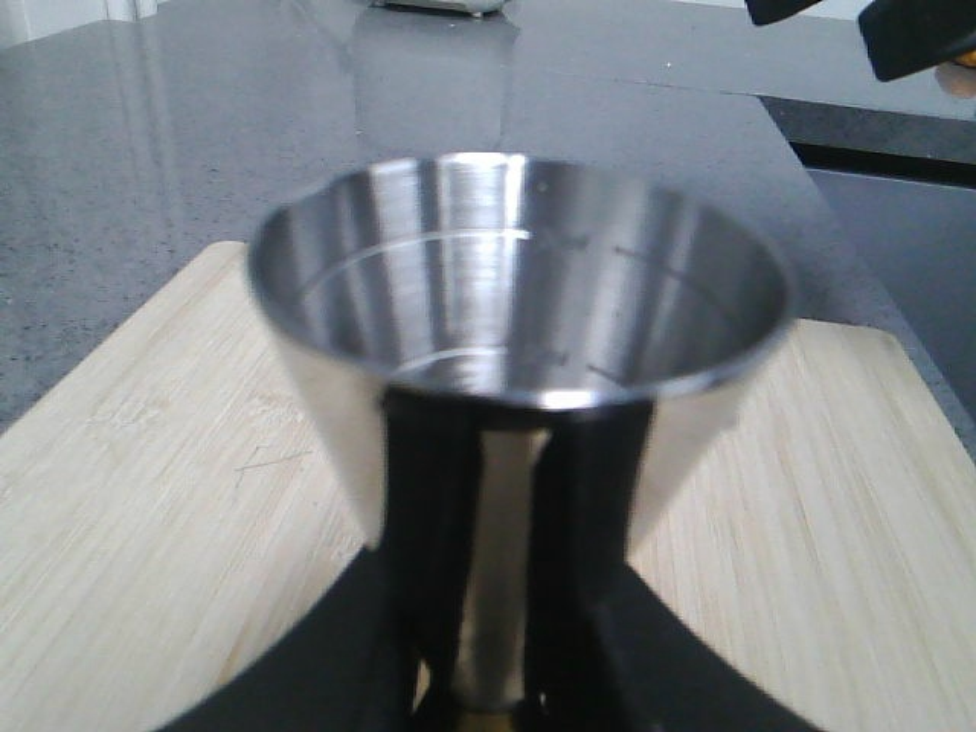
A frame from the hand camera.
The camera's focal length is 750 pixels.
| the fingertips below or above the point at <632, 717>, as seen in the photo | Above. |
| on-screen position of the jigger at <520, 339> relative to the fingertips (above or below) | Above. |
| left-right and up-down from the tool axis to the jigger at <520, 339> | 0.4 cm to the right, 4.0 cm up. |
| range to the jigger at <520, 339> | 8.8 cm. |
